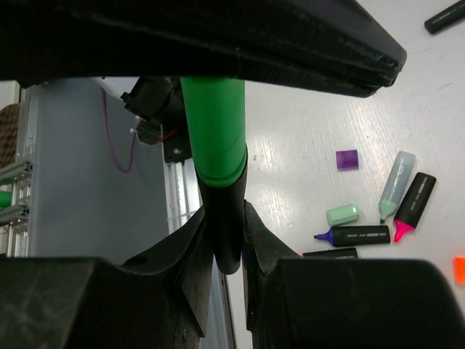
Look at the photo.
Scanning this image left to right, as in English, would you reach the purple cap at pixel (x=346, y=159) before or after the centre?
after
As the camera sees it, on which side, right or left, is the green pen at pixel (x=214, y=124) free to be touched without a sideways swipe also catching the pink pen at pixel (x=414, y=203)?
left
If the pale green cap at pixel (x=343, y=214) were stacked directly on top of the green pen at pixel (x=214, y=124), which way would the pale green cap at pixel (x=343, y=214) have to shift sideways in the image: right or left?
left
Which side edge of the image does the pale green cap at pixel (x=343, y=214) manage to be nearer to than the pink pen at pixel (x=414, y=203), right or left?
left
